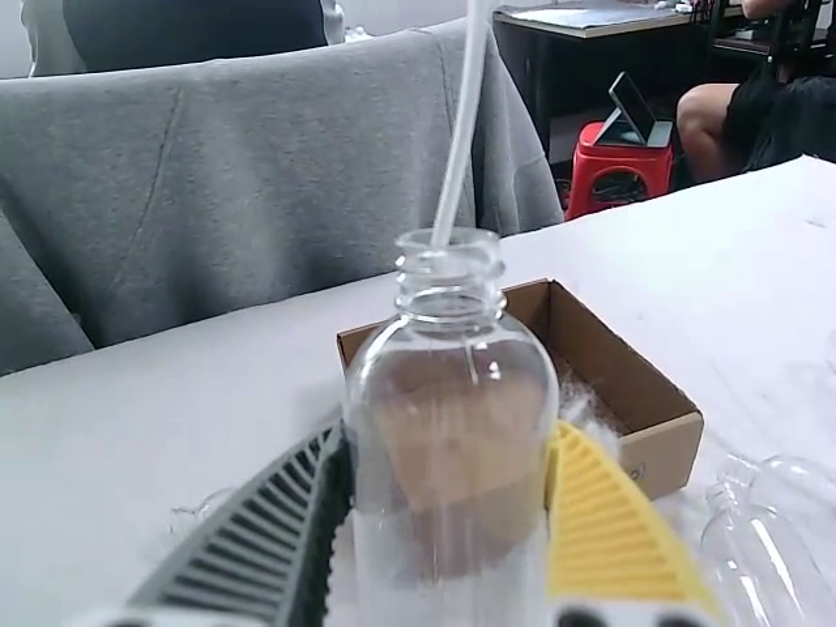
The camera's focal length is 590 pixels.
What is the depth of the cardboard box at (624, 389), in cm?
33.5
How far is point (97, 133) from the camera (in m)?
0.42
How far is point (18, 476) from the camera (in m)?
0.35
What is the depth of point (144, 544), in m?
0.31
